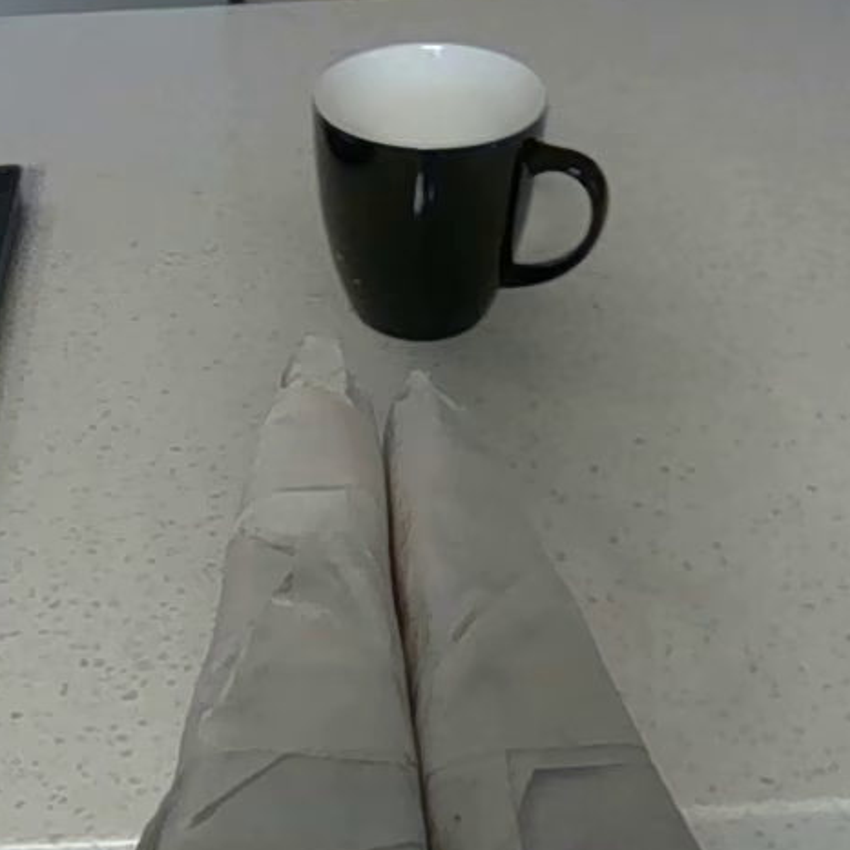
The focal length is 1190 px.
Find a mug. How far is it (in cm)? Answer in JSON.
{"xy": [445, 190], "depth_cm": 42.6}
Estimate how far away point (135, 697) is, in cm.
36.7
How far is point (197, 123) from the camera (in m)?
0.614
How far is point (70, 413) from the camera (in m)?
0.457
